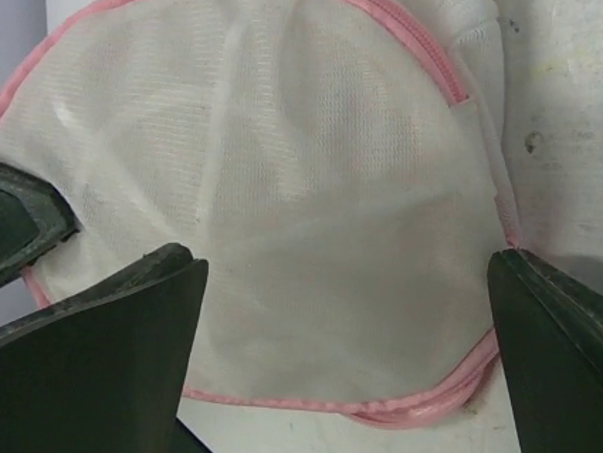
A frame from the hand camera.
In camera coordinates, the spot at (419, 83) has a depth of 5 inches.
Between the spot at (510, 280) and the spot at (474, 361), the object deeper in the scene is the spot at (474, 361).
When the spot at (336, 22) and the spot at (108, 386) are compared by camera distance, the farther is the spot at (336, 22).
